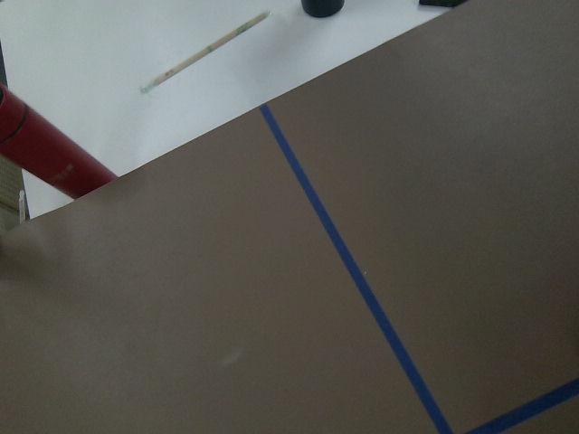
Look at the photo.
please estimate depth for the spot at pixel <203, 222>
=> 41.8 centimeters
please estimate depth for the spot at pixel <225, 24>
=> 53.5 centimeters
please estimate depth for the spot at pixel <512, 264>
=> 35.0 centimeters
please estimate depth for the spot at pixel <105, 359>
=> 40.9 centimeters
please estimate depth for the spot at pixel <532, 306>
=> 34.1 centimeters
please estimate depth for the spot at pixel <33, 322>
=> 43.5 centimeters
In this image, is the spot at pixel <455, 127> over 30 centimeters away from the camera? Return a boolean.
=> true
